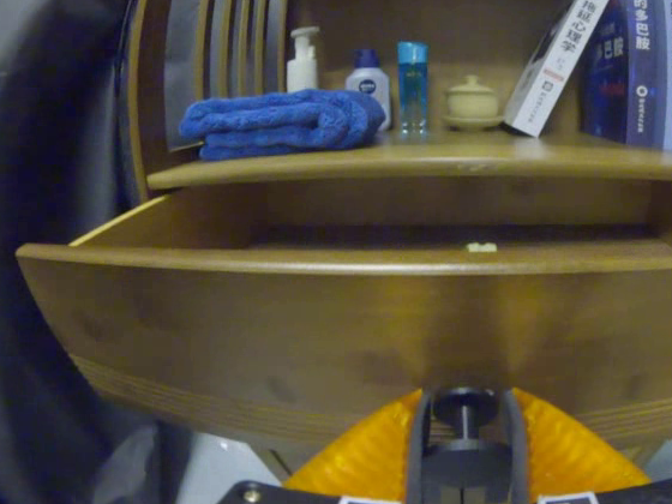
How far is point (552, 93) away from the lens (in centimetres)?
35.1

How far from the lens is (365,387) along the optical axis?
0.499 feet

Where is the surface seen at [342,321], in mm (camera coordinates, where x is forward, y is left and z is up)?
(143, -2, -29)

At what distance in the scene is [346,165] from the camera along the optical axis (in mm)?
267

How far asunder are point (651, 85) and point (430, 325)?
1.306 ft

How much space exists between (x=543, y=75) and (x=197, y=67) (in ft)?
1.253

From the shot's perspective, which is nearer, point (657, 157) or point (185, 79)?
point (657, 157)

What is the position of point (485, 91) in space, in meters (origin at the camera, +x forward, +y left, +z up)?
(0.426, -0.172, 0.232)

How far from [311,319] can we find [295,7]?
2.063 ft

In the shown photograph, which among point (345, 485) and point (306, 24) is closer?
point (345, 485)

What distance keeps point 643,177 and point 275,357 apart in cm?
27.4

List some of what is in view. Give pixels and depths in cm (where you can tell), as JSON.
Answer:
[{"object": "bottle", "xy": [367, 83], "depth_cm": 49.8}, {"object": "knob", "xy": [463, 406]}, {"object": "drawer", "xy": [460, 328], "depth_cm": 13.2}]

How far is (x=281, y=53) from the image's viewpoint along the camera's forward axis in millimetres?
540

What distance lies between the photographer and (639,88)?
0.946 feet

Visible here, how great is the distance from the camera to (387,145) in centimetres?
35.4

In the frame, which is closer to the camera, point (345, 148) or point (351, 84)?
point (345, 148)

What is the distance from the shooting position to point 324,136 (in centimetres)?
31.8

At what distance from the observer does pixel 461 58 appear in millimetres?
511
